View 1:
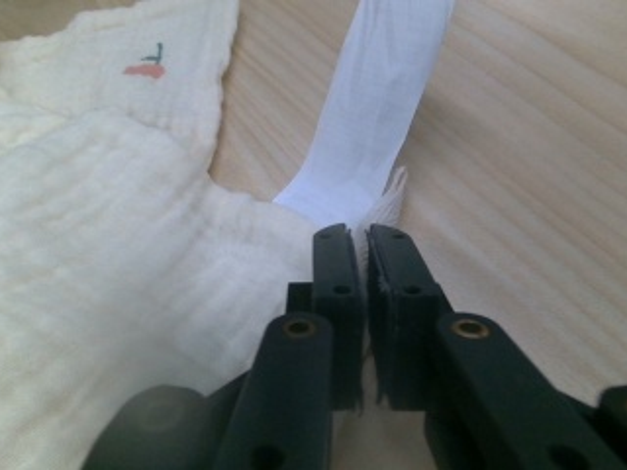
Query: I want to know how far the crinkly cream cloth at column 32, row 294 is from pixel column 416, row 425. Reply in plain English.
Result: The crinkly cream cloth at column 32, row 294 and pixel column 416, row 425 are 96 millimetres apart.
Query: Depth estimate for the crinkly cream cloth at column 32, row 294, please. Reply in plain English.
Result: The crinkly cream cloth at column 32, row 294 sits 102 millimetres from the camera.
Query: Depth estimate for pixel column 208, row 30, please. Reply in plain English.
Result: From where the picture was taken, pixel column 208, row 30 is about 178 millimetres away.
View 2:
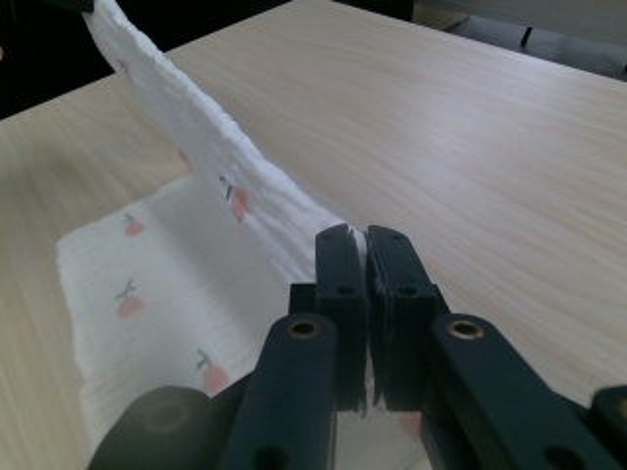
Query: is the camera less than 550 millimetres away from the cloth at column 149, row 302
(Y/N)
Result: Y.
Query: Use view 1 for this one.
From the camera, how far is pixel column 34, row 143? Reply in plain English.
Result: Pixel column 34, row 143 is at a depth of 146 millimetres.
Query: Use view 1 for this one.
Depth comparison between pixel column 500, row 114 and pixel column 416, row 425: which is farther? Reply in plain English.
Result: Comparing pixel column 416, row 425 and pixel column 500, row 114, the more distant object is pixel column 500, row 114.
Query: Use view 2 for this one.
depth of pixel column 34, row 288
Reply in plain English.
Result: From where the picture was taken, pixel column 34, row 288 is about 296 millimetres away.
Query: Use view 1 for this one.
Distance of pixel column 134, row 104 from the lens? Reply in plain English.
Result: The estimated depth of pixel column 134, row 104 from the camera is 165 millimetres.
